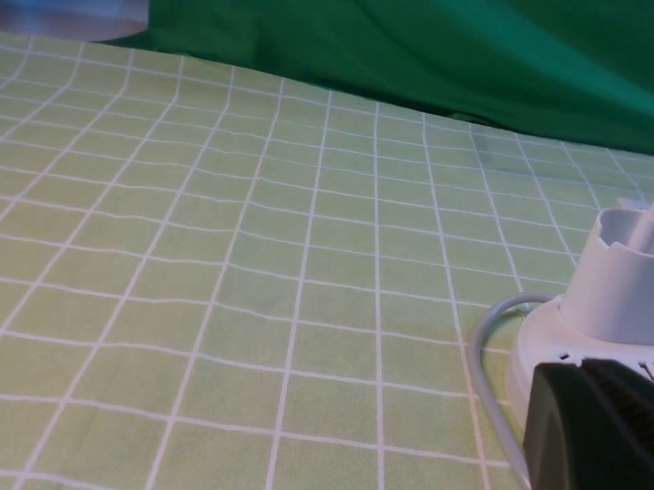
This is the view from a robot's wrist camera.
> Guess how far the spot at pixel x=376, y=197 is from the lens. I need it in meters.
Approx. 0.50 m.
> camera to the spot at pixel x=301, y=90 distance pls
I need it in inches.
Approx. 27 in.
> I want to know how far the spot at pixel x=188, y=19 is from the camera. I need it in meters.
Approx. 0.70 m.
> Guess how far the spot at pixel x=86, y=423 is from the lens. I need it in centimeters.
Approx. 29 cm.
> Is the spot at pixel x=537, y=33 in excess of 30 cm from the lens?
Yes.
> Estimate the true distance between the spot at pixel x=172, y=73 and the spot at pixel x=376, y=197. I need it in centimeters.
Approx. 31 cm.
